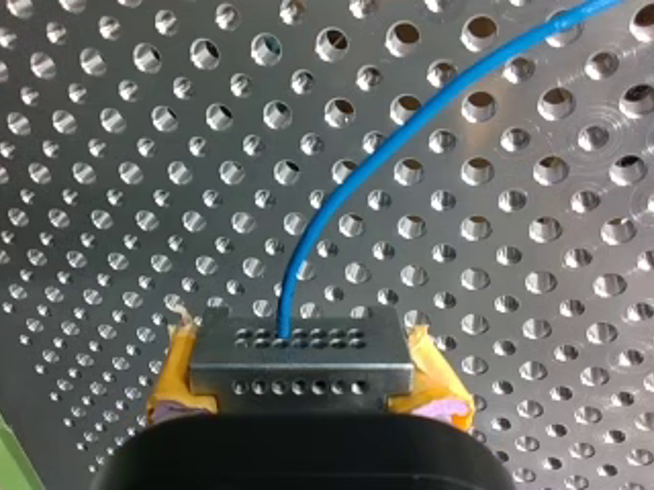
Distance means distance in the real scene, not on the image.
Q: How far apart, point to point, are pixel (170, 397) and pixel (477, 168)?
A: Roughly 0.121 metres
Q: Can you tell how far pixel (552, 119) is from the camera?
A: Roughly 0.176 metres
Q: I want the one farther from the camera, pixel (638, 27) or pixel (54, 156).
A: Pixel (54, 156)
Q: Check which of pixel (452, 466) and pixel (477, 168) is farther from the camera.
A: Pixel (477, 168)
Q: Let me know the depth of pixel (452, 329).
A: Roughly 0.225 metres
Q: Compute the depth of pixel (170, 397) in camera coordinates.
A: Roughly 0.110 metres
